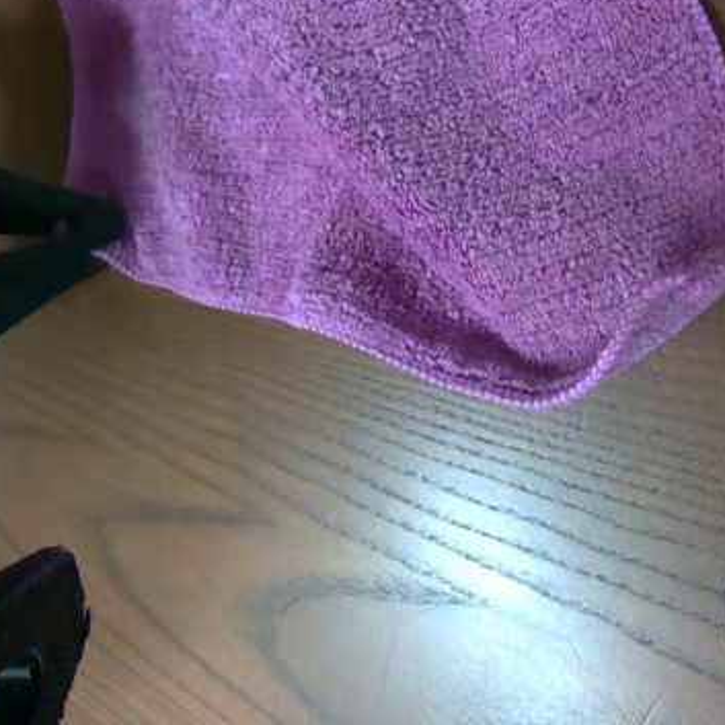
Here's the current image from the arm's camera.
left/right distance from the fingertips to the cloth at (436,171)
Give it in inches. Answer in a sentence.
The lateral move that lines the hand up with the cloth is 0.4 inches right.
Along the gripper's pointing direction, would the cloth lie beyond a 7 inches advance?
No.
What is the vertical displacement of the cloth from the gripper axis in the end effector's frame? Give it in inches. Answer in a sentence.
The gripper's vertical error to the cloth, expressed in its own frame, is 1.6 inches up.
